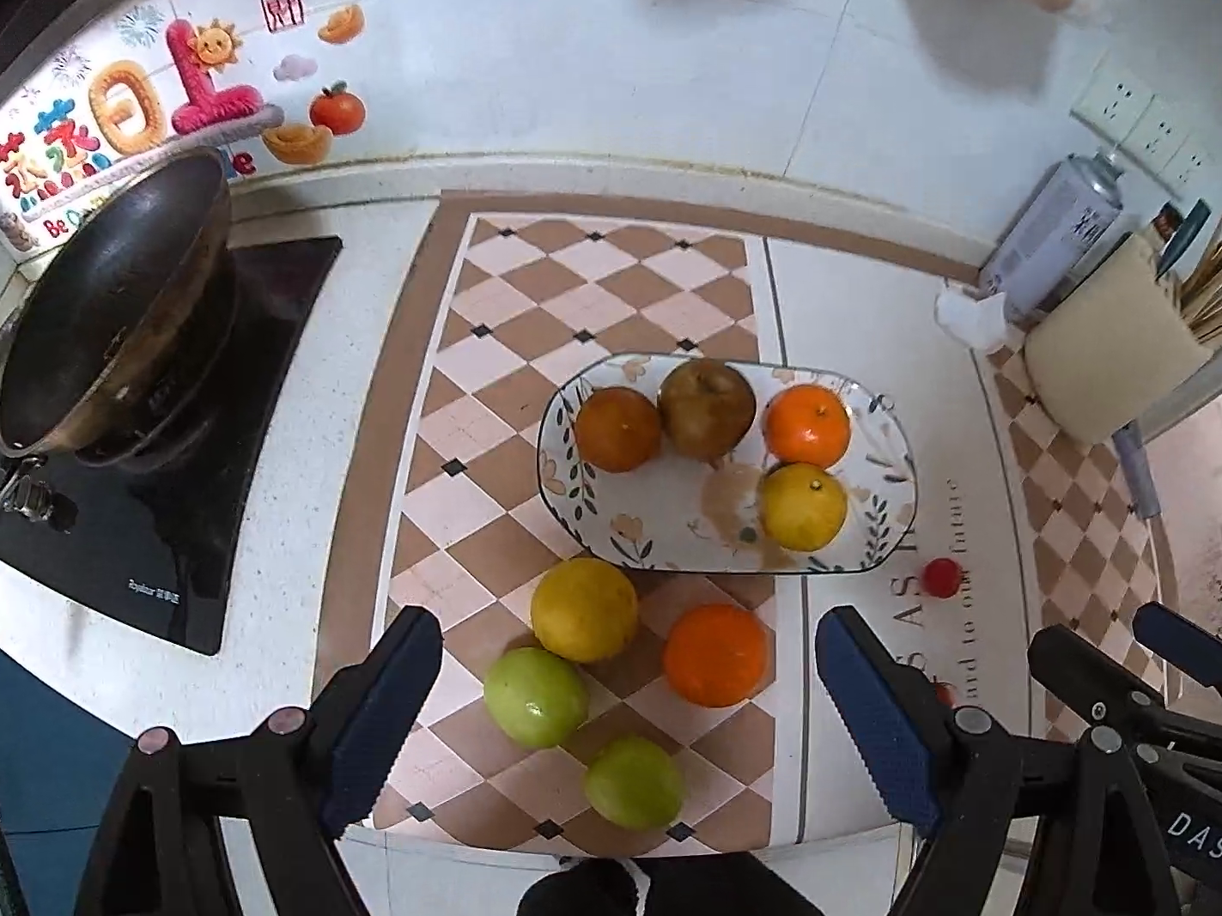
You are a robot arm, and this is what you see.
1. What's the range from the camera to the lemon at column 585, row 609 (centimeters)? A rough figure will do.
28cm
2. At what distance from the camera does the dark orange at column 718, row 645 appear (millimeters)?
282mm
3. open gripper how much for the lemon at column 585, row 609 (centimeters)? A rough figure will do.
6cm
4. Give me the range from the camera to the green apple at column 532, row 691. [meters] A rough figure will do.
0.26m
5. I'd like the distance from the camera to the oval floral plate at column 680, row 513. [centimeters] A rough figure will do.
35cm
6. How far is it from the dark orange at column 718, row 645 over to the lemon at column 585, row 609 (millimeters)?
78mm
